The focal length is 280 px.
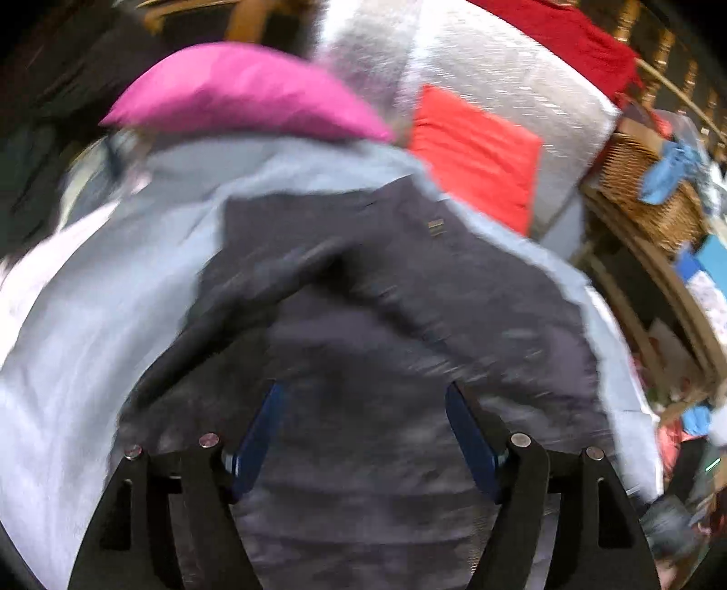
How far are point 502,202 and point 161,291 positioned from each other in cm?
71.2

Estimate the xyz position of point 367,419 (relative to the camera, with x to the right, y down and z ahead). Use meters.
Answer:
(0.004, 0.073, 0.177)

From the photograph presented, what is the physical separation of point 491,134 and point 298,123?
0.564 m

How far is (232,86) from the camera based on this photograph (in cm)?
22.2

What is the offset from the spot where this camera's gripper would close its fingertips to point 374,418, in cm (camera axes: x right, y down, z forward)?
(0.8, 3.8, 4.8)

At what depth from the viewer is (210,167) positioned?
320 millimetres

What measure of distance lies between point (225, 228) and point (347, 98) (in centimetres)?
26.7

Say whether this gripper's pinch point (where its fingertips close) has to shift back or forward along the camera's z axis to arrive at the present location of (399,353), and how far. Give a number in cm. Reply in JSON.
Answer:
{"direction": "forward", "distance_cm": 9.0}

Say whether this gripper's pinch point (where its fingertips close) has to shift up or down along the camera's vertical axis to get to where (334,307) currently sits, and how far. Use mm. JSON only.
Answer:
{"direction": "up", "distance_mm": 37}

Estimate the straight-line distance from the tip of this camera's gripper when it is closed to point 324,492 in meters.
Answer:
0.075

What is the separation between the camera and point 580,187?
0.670 meters

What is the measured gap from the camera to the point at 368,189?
378mm

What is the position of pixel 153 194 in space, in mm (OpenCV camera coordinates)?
(-300, -166, 292)

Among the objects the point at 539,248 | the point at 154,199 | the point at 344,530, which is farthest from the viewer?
the point at 539,248

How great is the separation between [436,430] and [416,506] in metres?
0.059

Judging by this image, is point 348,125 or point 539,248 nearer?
point 348,125

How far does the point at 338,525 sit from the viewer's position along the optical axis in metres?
0.125

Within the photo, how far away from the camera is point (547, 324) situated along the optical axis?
0.282 metres

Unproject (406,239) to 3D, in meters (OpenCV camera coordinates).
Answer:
(0.056, -0.089, 0.339)

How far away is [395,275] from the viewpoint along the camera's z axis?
245mm

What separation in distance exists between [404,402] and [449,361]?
0.061 metres

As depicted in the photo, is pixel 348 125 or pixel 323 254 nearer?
pixel 323 254

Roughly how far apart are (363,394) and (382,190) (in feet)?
0.991

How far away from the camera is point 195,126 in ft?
0.864

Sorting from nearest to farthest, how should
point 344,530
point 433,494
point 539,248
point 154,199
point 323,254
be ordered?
point 344,530 < point 433,494 < point 323,254 < point 154,199 < point 539,248

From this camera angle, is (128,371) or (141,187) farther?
(141,187)

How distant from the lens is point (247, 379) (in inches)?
6.56
